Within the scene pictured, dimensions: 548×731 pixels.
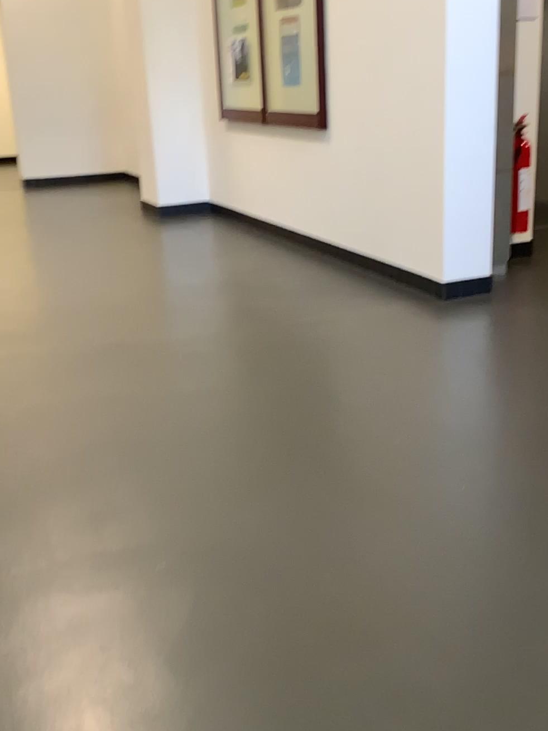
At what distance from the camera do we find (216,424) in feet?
10.3

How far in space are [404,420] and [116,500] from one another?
1.04m

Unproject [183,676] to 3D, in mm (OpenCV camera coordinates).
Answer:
(-183, 626, 1839)

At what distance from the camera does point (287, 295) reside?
4756 mm

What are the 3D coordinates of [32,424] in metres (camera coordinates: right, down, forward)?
(-0.85, 0.21, 3.20)

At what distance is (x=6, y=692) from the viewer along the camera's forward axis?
1821mm

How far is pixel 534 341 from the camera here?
151 inches

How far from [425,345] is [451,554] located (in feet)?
5.68

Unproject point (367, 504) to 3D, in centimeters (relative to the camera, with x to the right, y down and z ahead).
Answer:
(26, 39, 251)

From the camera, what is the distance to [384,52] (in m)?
4.60

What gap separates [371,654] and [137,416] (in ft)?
5.18

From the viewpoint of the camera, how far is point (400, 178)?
15.3 ft

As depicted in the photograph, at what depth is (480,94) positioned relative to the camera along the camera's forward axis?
14.3ft

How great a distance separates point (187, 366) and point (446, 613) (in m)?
1.97

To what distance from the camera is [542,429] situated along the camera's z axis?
294cm

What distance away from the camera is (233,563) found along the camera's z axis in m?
2.25
